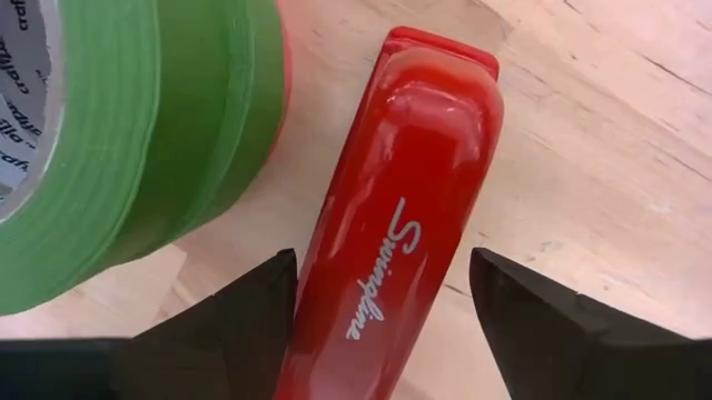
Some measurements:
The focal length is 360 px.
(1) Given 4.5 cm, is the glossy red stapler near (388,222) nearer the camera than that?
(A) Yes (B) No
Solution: (B)
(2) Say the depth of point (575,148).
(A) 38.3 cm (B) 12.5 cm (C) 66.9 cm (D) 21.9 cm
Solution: (B)
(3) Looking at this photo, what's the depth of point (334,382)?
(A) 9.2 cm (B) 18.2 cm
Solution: (A)
